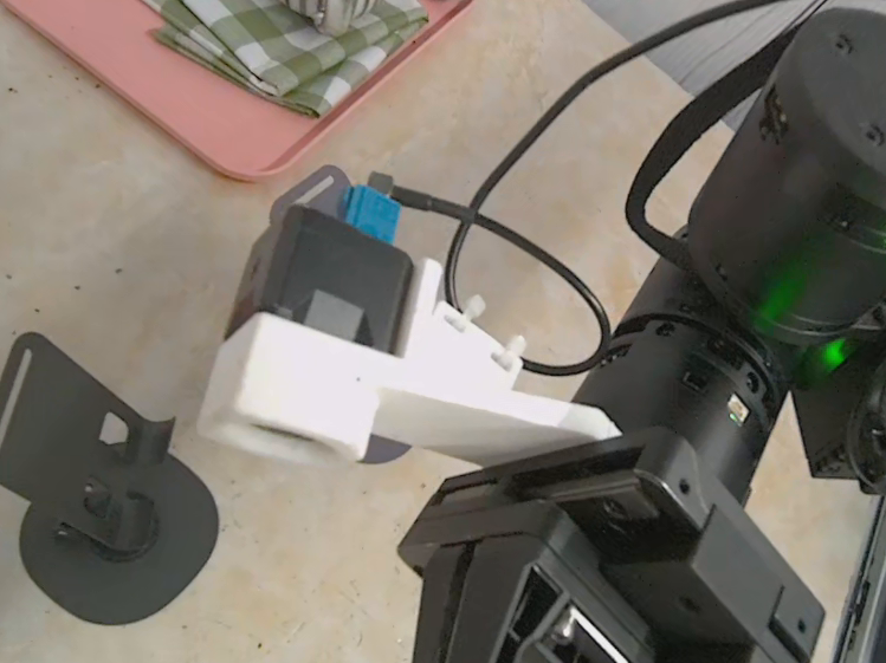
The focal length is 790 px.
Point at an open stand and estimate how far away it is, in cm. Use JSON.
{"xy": [101, 506], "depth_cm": 33.5}
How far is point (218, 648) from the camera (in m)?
0.387
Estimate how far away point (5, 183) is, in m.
0.445
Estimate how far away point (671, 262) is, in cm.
23.6
